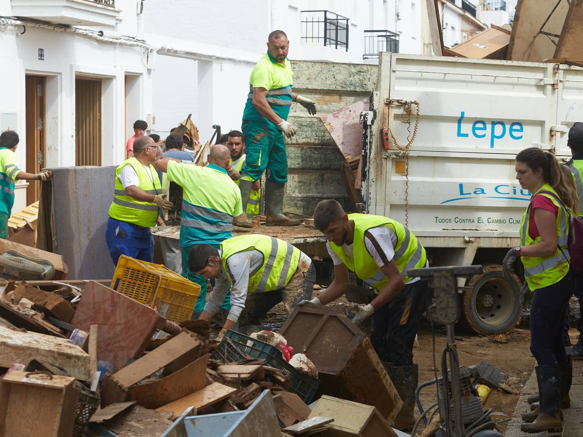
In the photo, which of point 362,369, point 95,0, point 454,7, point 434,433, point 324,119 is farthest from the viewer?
point 454,7

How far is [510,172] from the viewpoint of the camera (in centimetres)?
774

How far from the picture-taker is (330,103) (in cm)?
848

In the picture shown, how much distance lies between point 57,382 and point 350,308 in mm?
2327

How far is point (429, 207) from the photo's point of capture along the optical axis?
7625 millimetres

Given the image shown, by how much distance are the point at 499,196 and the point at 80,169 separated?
3.81m

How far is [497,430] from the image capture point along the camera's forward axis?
14.5 feet

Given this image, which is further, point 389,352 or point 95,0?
point 95,0

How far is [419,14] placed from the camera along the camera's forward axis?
36513 mm

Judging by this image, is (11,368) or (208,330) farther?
(208,330)

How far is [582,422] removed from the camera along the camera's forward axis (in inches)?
210

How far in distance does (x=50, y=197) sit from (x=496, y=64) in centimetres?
422

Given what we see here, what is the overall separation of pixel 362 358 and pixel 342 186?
3.53 meters

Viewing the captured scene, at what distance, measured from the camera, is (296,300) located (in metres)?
6.35

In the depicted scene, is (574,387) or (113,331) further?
(574,387)

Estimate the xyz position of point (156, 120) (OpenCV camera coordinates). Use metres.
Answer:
(-3.04, -2.20, 20.18)

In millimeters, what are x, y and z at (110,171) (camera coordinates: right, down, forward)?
(-1742, -455, 8658)

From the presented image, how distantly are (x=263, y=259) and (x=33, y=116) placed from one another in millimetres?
9503

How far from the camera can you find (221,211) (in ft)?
22.4

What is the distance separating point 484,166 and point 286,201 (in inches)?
74.7

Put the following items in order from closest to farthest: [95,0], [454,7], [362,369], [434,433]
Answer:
[434,433], [362,369], [95,0], [454,7]

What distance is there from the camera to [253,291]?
6.24 metres

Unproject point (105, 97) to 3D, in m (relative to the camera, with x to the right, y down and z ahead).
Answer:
(-3.40, -2.20, 16.38)
